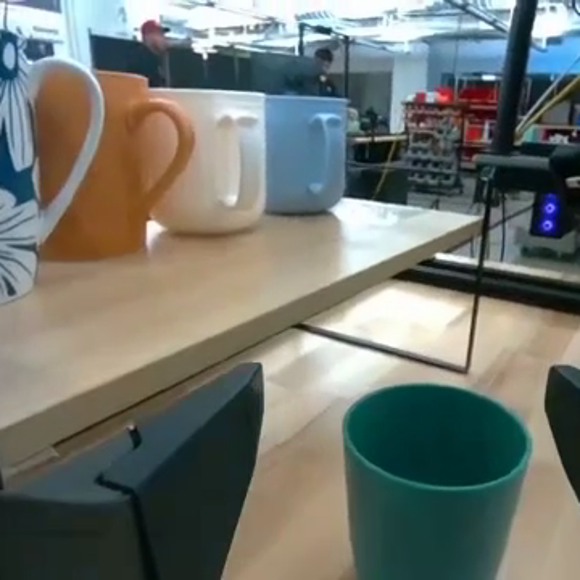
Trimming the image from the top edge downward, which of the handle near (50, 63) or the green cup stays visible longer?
The green cup.
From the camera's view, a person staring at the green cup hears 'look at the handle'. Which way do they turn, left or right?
Left.
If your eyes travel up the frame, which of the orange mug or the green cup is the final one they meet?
The orange mug.
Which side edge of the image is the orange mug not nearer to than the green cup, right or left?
Right.
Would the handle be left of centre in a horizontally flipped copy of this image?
No.
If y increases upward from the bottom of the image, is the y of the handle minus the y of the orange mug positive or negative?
Positive.
